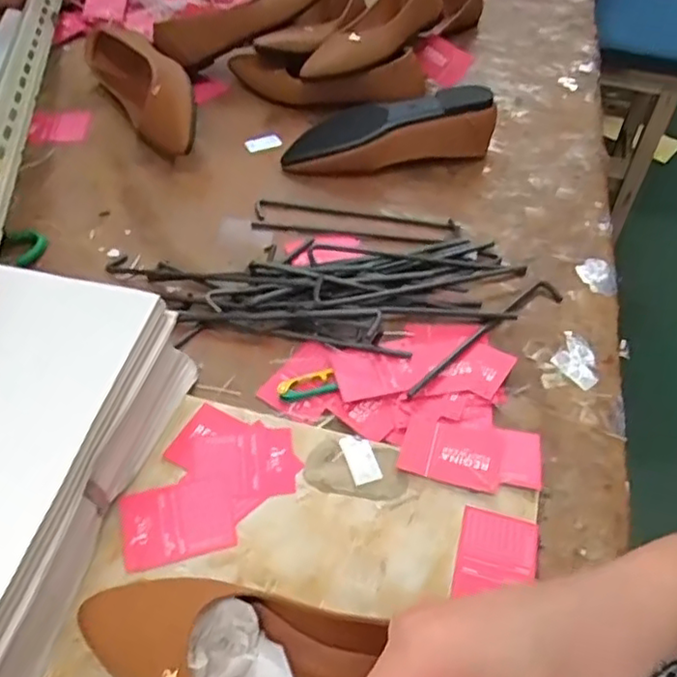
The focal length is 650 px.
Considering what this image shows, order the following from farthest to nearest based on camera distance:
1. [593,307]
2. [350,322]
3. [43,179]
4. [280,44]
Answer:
[280,44] > [43,179] > [593,307] > [350,322]

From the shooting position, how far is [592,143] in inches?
31.15

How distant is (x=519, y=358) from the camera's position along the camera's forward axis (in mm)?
552

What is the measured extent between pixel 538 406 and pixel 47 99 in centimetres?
67.3

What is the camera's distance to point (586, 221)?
0.686m

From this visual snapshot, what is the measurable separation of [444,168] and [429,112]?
67mm

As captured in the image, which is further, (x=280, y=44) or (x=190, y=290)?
(x=280, y=44)

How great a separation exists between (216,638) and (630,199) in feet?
4.761

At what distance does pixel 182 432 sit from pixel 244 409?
0.050 m

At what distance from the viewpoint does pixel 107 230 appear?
664mm

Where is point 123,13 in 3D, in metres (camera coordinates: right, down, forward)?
(-0.299, -0.452, 0.902)

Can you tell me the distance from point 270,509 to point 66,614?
142 millimetres

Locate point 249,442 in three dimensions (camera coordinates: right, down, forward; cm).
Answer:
(-6.7, 7.8, 48.7)

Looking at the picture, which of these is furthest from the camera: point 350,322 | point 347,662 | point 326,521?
point 350,322

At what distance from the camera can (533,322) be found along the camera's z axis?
1.914 ft

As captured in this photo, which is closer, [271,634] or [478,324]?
[271,634]

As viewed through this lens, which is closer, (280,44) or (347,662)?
(347,662)

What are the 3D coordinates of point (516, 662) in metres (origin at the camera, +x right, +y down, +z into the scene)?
(0.059, 0.107, 0.213)

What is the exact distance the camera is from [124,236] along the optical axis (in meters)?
0.660

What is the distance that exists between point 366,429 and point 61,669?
25.5 cm

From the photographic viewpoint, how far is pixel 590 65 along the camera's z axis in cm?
89.7

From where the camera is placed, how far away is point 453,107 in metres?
0.714

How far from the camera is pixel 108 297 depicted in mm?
462
